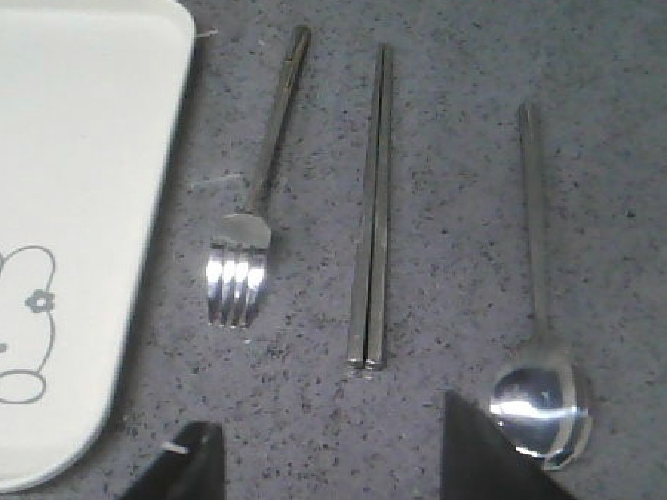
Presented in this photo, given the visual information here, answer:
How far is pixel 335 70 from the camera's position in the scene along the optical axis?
1.248ft

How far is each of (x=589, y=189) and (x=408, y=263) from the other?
3.65 inches

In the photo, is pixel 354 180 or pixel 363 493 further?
pixel 354 180

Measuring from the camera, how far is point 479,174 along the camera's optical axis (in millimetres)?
339

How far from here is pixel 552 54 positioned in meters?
0.386

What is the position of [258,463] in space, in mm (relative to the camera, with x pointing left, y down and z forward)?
(27, 77, 261)

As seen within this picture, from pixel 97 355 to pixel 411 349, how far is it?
12.3 cm

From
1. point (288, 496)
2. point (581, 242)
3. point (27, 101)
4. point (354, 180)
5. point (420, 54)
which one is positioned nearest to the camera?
point (288, 496)

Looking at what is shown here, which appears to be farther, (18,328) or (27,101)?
(27,101)

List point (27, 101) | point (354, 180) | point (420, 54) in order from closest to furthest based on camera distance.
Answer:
point (354, 180) → point (27, 101) → point (420, 54)

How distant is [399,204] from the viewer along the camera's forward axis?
0.330 meters

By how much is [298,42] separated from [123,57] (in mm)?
91

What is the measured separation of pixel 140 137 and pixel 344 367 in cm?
15.4

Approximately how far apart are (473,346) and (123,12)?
0.853ft

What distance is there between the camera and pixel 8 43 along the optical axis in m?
0.388

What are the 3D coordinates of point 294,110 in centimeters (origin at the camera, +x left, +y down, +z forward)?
(2.0, -6.9, 36.4)

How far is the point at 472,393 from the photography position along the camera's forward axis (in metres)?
0.277

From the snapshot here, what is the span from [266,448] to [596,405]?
0.407 ft

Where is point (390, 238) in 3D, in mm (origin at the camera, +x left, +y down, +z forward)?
(-25, -5, 320)

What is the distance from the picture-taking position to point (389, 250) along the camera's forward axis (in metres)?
0.316

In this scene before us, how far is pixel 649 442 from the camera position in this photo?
26.6cm

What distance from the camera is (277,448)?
26.4 cm
